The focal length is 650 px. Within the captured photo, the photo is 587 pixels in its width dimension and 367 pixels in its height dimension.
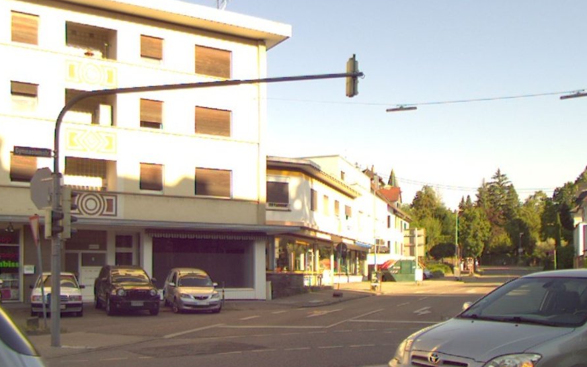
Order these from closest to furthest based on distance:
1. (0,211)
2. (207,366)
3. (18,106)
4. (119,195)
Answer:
(207,366) < (0,211) < (119,195) < (18,106)

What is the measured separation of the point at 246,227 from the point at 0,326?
94.4ft

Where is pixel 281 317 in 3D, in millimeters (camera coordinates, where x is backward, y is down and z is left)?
(-19025, 3824, 361)

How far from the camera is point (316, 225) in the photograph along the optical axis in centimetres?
4284

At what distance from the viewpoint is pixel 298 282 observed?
122 ft

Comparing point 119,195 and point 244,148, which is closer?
point 119,195

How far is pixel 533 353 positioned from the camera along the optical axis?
209 inches

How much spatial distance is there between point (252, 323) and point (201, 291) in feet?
19.9

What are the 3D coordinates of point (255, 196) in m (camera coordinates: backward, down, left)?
(-31.75, 0.64, 1.88)

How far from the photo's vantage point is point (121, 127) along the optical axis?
1118 inches

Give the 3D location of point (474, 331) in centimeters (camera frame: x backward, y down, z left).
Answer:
(-570, 124, -157)

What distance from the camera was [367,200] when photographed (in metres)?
59.6

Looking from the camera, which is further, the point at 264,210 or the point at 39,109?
the point at 264,210

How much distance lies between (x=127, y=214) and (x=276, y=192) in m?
11.5

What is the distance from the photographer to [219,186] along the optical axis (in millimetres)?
30873

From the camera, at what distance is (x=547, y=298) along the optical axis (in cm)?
767

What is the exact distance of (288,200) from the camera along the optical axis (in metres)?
38.1

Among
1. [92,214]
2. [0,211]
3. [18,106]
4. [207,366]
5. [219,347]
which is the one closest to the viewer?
[207,366]

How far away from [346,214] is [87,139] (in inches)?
1115

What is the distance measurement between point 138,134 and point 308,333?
1688 centimetres

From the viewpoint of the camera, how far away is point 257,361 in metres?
9.97

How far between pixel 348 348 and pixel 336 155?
4338 cm
